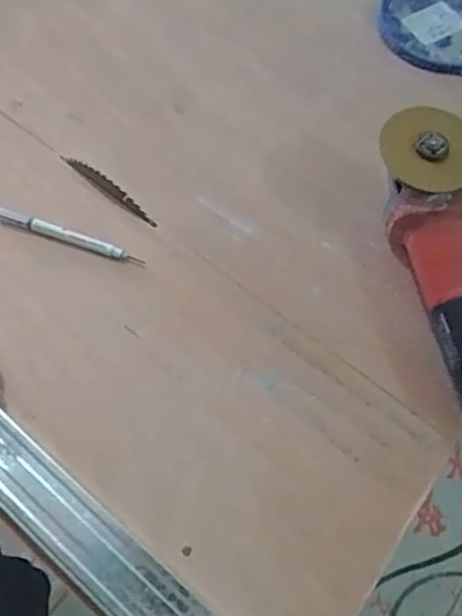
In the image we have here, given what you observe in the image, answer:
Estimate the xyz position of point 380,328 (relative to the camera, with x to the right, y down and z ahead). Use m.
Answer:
(0.142, 0.019, 0.565)

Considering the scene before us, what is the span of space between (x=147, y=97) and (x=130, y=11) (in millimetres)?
151

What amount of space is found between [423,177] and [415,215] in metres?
0.034

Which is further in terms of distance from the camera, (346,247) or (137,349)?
(346,247)

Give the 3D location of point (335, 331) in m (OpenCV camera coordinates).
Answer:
(0.099, 0.022, 0.563)

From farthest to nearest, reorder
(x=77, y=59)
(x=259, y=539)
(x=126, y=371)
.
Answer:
(x=77, y=59), (x=126, y=371), (x=259, y=539)

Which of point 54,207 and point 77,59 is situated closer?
point 54,207

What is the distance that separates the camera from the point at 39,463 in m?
0.478

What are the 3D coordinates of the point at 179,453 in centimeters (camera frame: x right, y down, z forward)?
(-4.5, 12.6, 51.4)

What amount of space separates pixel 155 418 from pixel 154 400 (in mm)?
16

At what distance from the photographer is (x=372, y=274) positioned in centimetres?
59.3

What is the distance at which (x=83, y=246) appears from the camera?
0.576 metres

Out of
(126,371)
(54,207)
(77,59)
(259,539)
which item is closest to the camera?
(259,539)

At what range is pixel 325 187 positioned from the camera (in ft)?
2.126

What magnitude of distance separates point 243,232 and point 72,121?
0.760ft

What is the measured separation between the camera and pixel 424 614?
116.0 centimetres

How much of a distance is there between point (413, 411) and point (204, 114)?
1.266 feet

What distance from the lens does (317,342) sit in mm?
557

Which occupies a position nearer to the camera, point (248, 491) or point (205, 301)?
point (248, 491)

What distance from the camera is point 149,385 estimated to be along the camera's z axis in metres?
0.532

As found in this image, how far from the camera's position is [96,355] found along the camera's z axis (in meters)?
0.537

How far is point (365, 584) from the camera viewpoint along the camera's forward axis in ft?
1.519

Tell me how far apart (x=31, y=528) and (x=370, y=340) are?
335mm
